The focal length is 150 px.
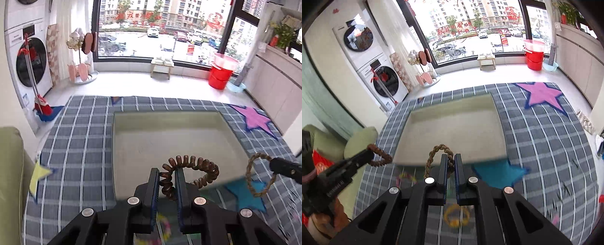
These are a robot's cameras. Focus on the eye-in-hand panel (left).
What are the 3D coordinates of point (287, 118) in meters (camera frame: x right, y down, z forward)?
(1.463, -0.077, 1.106)

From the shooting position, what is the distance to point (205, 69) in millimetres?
1931

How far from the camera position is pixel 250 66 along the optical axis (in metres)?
1.682

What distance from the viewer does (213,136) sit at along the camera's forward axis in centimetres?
36.1

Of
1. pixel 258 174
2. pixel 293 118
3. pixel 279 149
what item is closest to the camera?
pixel 258 174

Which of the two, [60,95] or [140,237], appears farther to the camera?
[60,95]

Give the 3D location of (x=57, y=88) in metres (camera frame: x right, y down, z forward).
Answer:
(-1.134, -0.425, 1.512)

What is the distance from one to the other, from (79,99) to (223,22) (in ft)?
6.767

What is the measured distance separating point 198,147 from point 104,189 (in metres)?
0.224

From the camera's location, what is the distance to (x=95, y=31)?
1557 millimetres

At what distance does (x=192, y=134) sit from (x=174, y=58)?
184.2 centimetres

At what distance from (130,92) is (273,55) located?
183.1cm

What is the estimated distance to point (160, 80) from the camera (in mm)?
1796

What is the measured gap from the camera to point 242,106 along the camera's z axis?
19.97 inches

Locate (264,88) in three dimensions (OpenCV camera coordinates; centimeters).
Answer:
(145.0, -49.1, 150.4)

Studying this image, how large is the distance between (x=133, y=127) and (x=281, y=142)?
20.25 inches

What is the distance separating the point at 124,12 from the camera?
4.848 feet

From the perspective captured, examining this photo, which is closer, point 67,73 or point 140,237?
point 140,237

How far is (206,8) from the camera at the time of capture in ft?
4.653

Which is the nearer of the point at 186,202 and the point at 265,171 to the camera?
the point at 186,202

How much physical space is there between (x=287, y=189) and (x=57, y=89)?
203.1 cm

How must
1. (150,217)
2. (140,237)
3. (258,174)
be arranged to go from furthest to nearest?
(258,174) > (140,237) > (150,217)

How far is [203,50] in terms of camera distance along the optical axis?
6.018ft
